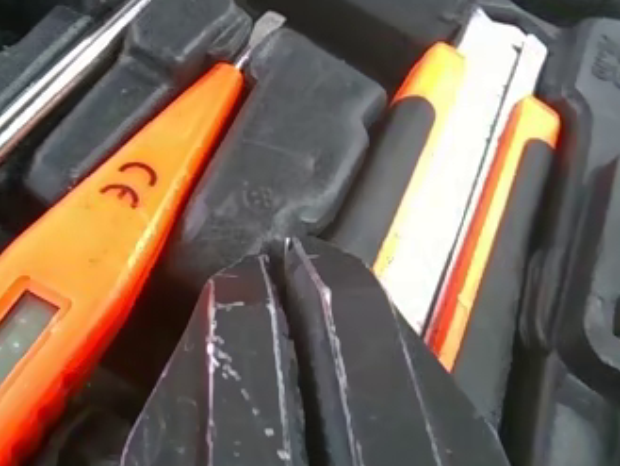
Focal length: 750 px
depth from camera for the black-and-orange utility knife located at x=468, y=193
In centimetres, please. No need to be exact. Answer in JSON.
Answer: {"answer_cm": 12}
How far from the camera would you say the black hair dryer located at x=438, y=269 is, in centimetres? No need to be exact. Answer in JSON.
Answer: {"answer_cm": null}
